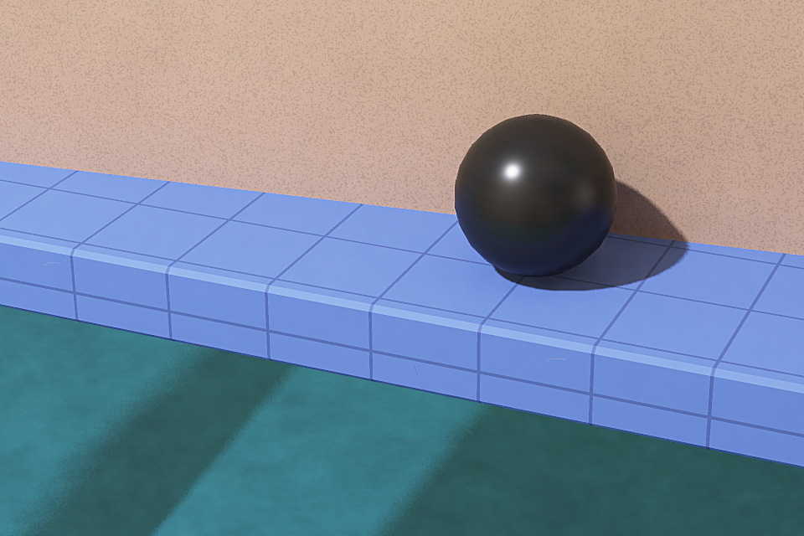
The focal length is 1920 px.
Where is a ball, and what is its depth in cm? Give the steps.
Pixel: (535, 195)
Opposite edges: (536, 114), (536, 276)
Apparent size = 276 - 114 = 162 px
Physical size: about 5.6 cm
Depth = focal length * physical size / apparent size = 1920 * 5.6 / 162 = 66.4 cm
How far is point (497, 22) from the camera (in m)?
0.69
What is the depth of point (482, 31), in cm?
69.3
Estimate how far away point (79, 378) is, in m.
2.16
